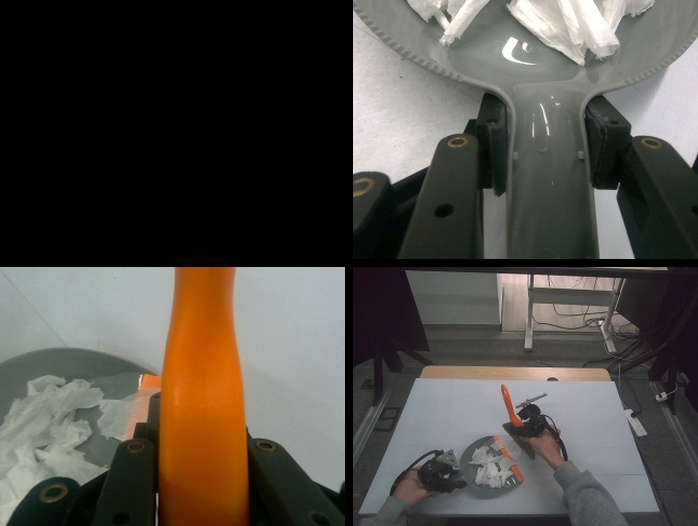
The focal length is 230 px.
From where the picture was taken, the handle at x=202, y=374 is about seventy-one millimetres away.
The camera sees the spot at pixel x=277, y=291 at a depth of one hundred eighty millimetres.
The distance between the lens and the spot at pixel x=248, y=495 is sixty-eight millimetres.
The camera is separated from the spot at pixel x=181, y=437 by sixty-eight millimetres.
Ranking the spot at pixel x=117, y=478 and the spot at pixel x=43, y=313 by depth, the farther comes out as the spot at pixel x=43, y=313.
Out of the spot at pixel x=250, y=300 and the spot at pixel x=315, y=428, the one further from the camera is the spot at pixel x=250, y=300.
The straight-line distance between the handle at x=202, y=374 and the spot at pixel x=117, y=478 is thirty-eight millimetres.
